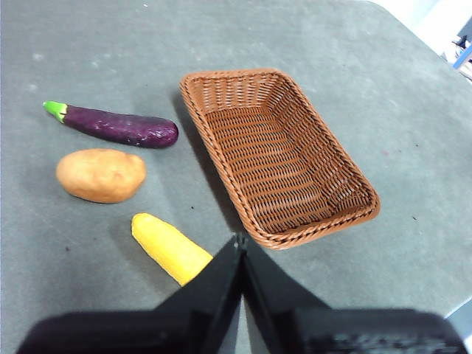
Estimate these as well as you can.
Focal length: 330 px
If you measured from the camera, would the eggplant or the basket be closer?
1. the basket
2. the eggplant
2
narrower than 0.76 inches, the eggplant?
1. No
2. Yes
1
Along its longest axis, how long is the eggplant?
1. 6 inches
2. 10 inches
1
